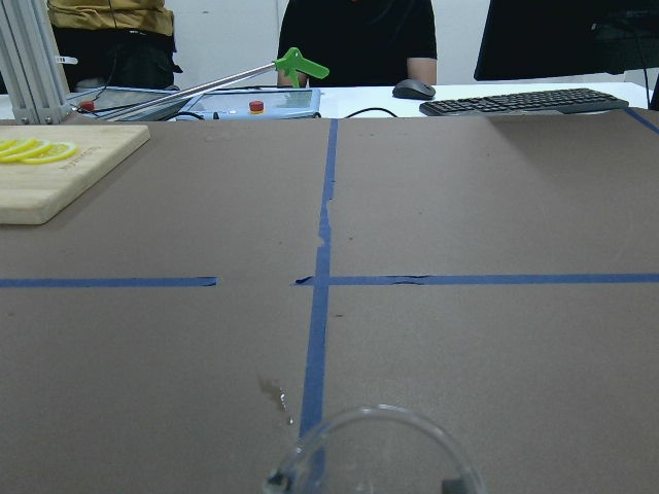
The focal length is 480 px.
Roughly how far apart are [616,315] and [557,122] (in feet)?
1.376

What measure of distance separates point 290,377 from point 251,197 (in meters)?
0.233

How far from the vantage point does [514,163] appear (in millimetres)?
506

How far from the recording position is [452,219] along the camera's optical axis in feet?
1.299

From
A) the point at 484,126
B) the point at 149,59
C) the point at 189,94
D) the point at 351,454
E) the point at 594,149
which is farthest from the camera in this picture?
the point at 149,59

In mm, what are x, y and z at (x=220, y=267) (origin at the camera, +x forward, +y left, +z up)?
(340, 78, -15)

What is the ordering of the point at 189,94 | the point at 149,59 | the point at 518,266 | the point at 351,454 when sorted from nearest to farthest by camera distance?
the point at 351,454 → the point at 518,266 → the point at 189,94 → the point at 149,59

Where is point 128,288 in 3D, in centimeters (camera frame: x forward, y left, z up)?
(31.9, 13.6, -2.9)

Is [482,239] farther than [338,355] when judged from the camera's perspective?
Yes

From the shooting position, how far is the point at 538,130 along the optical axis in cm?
60.2

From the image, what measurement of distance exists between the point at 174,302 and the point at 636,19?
78.8 cm

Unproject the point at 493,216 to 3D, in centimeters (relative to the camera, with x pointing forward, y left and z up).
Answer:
(40.0, -13.7, 2.4)

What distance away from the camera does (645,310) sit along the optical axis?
287 millimetres

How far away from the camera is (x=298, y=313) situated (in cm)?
29.2

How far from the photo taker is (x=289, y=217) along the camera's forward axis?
0.406 m

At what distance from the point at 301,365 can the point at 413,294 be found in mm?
93

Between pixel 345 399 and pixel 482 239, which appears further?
pixel 482 239

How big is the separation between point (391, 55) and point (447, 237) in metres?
1.195

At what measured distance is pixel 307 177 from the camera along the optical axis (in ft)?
1.585

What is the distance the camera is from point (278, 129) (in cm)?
63.1

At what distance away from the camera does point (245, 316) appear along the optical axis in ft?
0.952

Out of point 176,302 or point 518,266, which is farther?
point 518,266

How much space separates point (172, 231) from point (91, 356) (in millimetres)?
147
